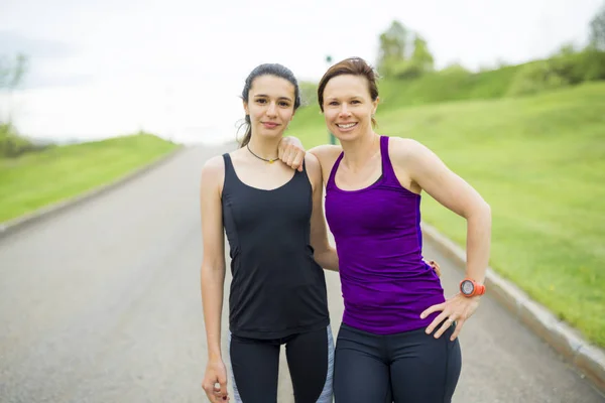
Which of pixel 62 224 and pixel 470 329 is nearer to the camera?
pixel 470 329

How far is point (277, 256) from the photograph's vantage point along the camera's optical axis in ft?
7.76

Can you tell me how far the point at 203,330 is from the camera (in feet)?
18.0

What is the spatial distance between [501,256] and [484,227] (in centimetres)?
545

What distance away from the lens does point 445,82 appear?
68.1m

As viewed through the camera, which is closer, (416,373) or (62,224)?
(416,373)

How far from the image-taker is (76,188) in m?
17.3

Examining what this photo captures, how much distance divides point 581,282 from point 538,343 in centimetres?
173

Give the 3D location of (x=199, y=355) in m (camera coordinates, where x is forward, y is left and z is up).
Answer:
(4.93, 0.99, -1.47)

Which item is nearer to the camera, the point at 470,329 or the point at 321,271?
the point at 321,271

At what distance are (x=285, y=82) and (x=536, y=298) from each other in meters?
4.44

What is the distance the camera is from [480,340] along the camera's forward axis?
504 centimetres

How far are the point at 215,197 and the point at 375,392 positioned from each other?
1.13 meters

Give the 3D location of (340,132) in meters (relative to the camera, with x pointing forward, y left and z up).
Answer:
(2.45, -0.18, 0.33)

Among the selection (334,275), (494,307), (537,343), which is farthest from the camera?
(334,275)

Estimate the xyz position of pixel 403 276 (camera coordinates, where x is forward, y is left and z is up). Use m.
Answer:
(2.32, -0.45, -0.34)

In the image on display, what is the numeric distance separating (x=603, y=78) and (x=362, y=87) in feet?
170

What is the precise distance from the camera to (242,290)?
2.41 meters

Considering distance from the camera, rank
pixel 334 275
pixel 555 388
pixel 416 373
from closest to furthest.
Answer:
pixel 416 373, pixel 555 388, pixel 334 275

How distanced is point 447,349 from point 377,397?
0.38m

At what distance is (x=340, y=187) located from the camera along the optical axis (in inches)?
95.2

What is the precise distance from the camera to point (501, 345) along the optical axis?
16.1ft

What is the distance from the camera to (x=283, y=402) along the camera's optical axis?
13.1 ft
